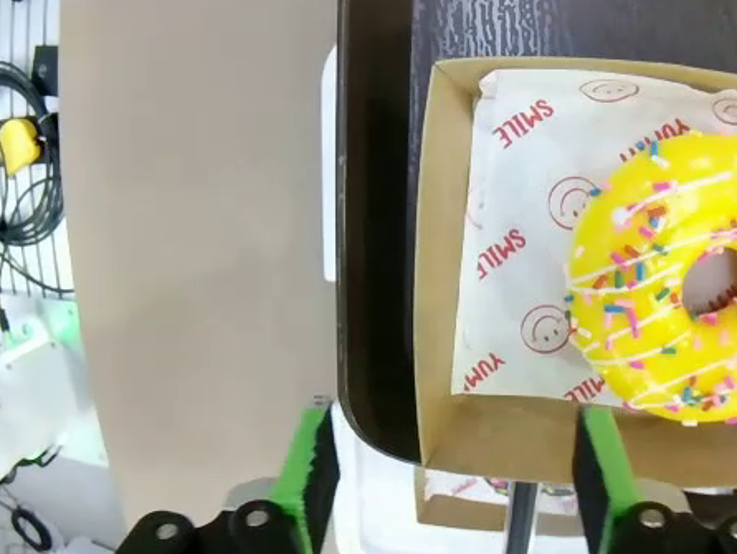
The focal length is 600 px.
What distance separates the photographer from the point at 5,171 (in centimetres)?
62.5

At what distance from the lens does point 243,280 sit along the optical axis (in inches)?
18.55

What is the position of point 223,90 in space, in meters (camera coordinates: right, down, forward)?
(-0.111, -0.141, 0.432)

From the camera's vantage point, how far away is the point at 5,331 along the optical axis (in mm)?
678

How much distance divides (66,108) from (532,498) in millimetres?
470

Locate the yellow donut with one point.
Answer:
[709,296]

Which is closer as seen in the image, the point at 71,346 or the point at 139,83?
the point at 139,83

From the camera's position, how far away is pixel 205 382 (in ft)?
1.663

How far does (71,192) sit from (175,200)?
0.112 metres

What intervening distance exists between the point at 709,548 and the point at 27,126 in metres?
0.740

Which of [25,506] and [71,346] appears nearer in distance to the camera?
[71,346]

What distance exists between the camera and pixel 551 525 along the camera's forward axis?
0.445 m

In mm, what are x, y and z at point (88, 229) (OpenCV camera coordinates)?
(-249, -42, 492)

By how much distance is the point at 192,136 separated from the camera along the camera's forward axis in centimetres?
44.8

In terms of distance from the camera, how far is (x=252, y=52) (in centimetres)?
41.9

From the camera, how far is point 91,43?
1.461 ft

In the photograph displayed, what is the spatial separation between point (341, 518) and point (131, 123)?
1.228ft

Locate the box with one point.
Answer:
(503, 429)

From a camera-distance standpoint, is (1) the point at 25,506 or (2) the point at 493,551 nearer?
(2) the point at 493,551
